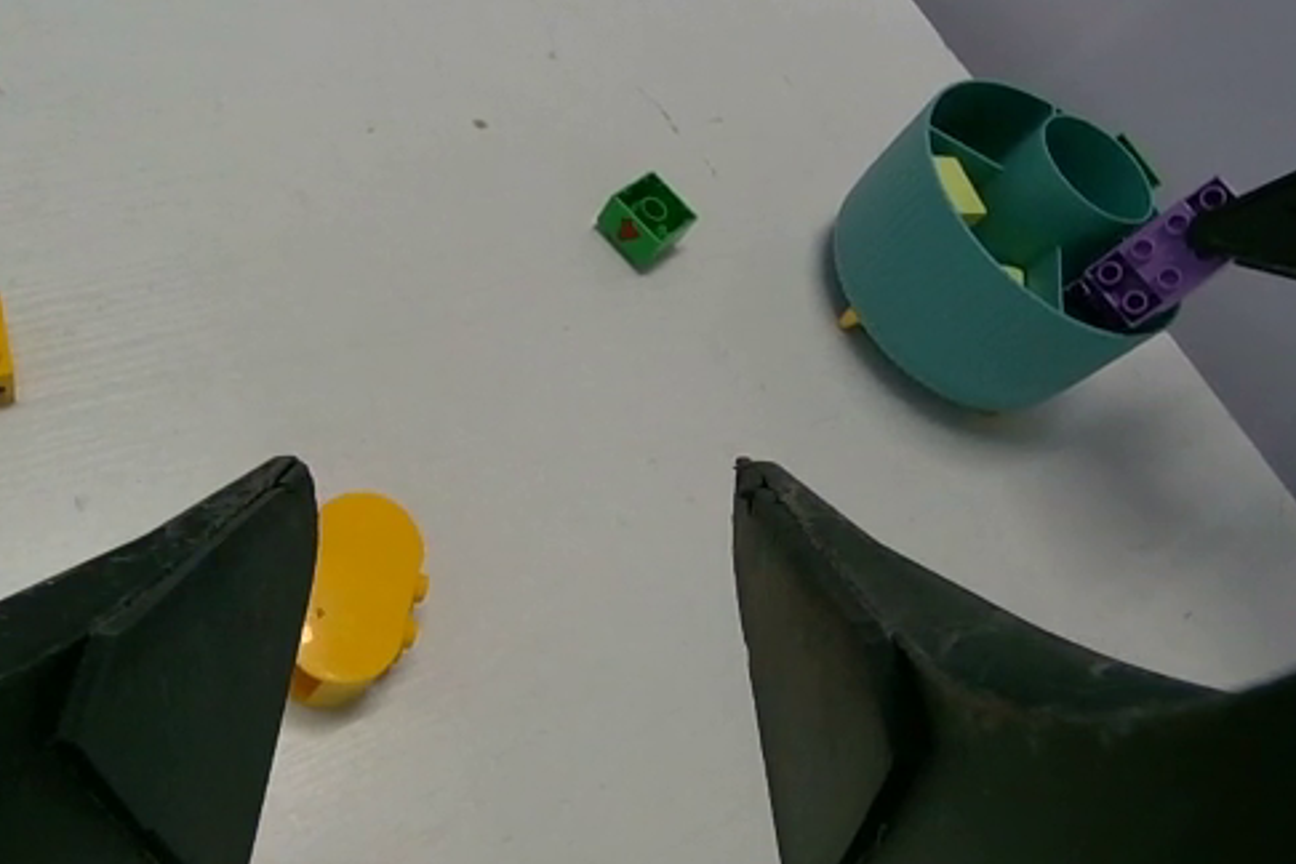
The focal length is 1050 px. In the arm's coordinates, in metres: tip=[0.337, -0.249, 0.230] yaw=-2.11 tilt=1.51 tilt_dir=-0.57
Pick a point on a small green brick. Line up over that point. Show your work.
Small green brick: pixel (646, 220)
Going straight down, the gripper lands at: (248, 808)
Error right in the picture: about 0.129 m
Error up in the picture: about 0.261 m
Picture right, in the arm's axes = (cos(yaw), sin(yaw)) = (cos(-2.11), sin(-2.11)) = (-0.513, -0.858)
Picture up, in the arm's axes = (-sin(yaw), cos(yaw)) = (0.858, -0.513)
Move = error right * picture right + error up * picture up = 0.129 * (-0.513, -0.858) + 0.261 * (0.858, -0.513) = (0.158, -0.245) m
New position = tip + move = (0.337, -0.249) + (0.158, -0.245) = (0.495, -0.494) m
Length of the move = sqrt(0.158^2 + (-0.245)^2) = 0.292 m
Lined up before moving (within 0.02 m)? 0.292 >= 0.02, so no
